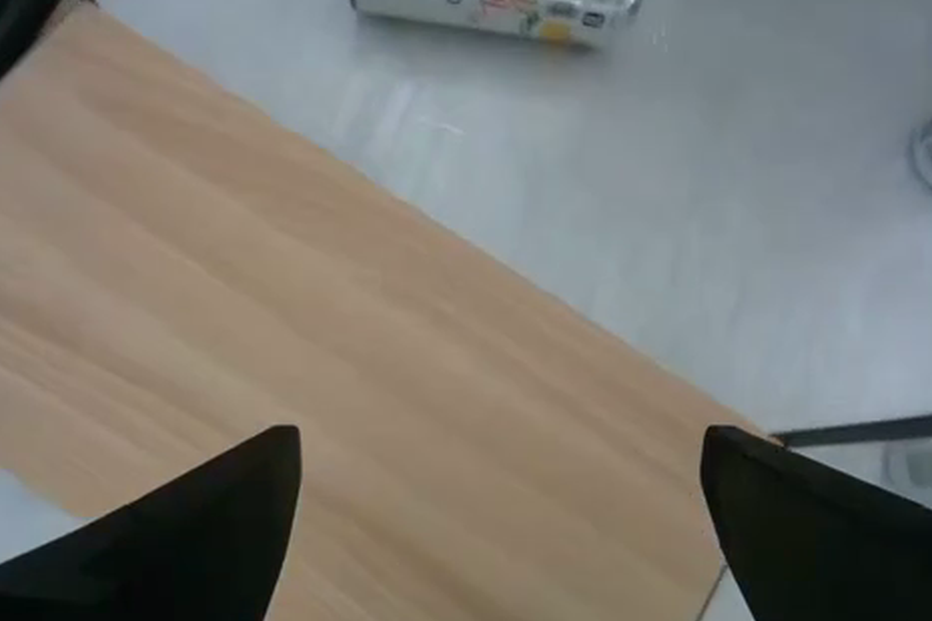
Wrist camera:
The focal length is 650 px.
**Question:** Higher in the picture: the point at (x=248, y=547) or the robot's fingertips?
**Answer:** The robot's fingertips.

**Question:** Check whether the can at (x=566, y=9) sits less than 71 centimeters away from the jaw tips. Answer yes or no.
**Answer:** Yes.

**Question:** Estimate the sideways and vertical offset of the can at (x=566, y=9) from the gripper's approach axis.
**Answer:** Right by 5.9 centimeters; up by 10.4 centimeters.

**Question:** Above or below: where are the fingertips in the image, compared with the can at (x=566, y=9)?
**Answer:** Below.

